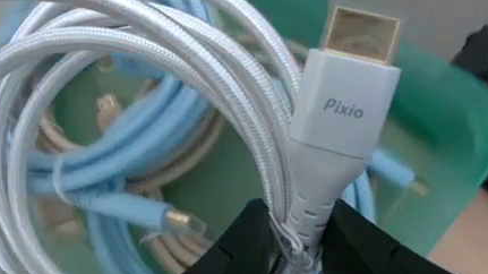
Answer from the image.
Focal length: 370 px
**Question:** Locate the white plug at pixel 351,76 first; is the teal bin at pixel 447,131 on its left or right side in the image?
**Answer:** Right

**Question:** Camera-relative depth: does the teal bin at pixel 447,131 move closer or farther to get to the white plug at pixel 351,76?
**Answer:** Closer

**Question:** Hey, can you tell me if the white plug at pixel 351,76 is narrower than 0.3 inches? (yes/no)
**Answer:** No

